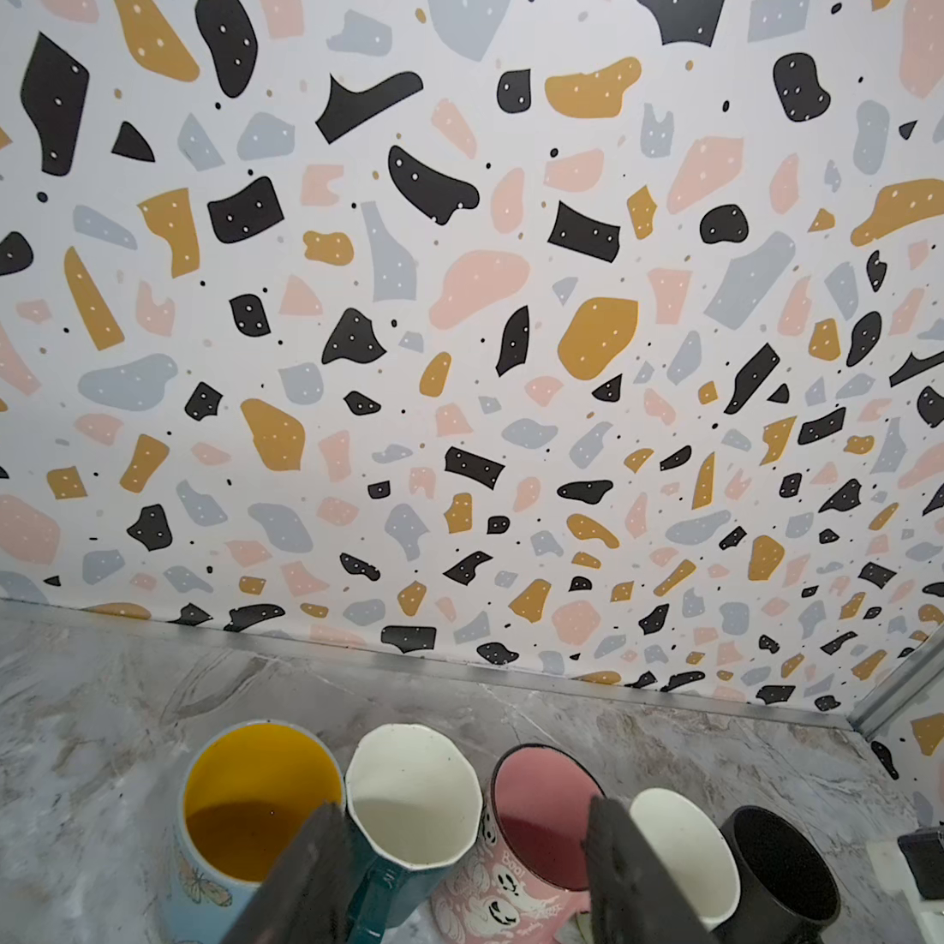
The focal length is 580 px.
How big a vertical shift, in the gripper's own frame, aims the gripper at the pink mug located at 516,887? Measure in millimeters. Answer: Down 242 millimeters
Is the pink mug located at 516,887 to the gripper's left or to its right? Answer: Right
